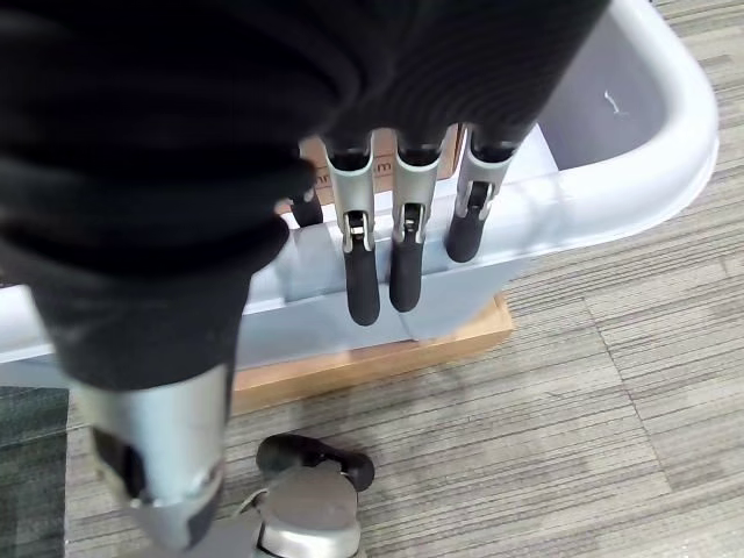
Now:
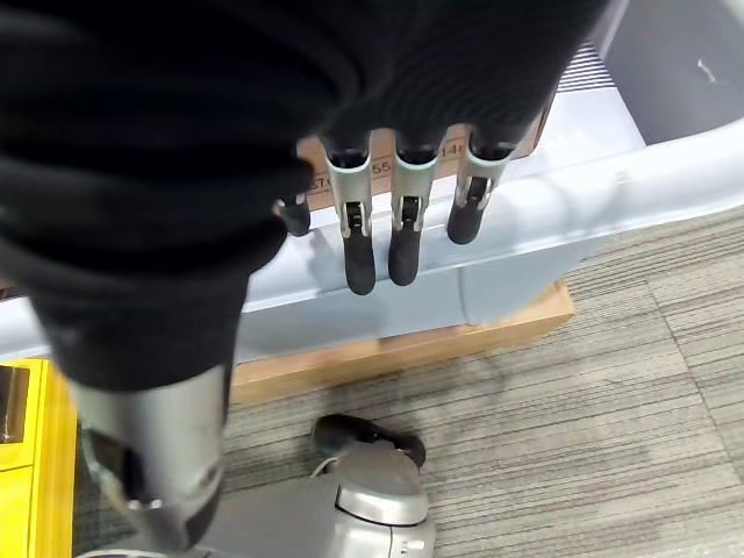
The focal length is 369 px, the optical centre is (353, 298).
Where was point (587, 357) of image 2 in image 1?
[530, 370]
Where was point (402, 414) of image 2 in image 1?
[352, 431]
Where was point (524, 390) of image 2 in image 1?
[472, 403]
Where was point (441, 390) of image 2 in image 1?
[390, 405]
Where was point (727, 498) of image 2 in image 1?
[660, 506]
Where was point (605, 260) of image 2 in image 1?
[545, 278]
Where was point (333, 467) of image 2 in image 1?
[263, 499]
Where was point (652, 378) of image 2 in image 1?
[590, 390]
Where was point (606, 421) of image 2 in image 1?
[548, 433]
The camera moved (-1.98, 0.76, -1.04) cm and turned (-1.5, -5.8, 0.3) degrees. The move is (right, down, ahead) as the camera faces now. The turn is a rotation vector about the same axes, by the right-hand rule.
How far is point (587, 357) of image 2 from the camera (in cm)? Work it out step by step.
In image 1: (530, 370)
Lens distortion: small
With the camera's turn undone = (530, 370) rotated by (1.5, 5.8, -0.3) degrees = (578, 363)
Parallax in x = 578 − 587 = -9 px, too small to triangulate
Depth ≈ 54.2 cm
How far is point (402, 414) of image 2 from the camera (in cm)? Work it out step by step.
In image 1: (352, 431)
Lens distortion: small
With the camera's turn undone = (352, 431) rotated by (1.5, 5.8, -0.3) degrees = (390, 421)
Parallax in x = 390 − 402 = -12 px
Pixels from centre = 390 − 353 = 37 px
Depth = (focal length × move right − pixels from centre × move ahead) ÷ parallax = (369 × (-1.98) − 37 × (-1.04)) ÷ (-12) = (-730.62 − (-38.48)) ÷ (-12) = -692.14 ÷ (-12) = 57.7 cm
